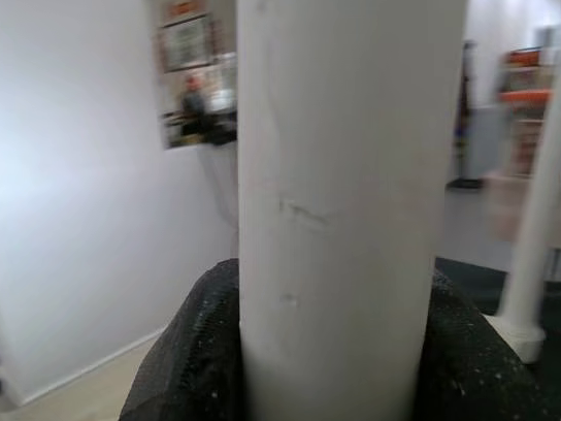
the surface at (418, 348) distance to camera	62 mm.
the surface at (409, 332) to the surface at (283, 106) dist	38 mm.
range to the surface at (373, 125)	61 mm.
the surface at (283, 106) depth from viewpoint	62 mm.
the surface at (409, 332) z distance from camera	60 mm.
est. distance the surface at (271, 25) to the surface at (408, 350)	54 mm.
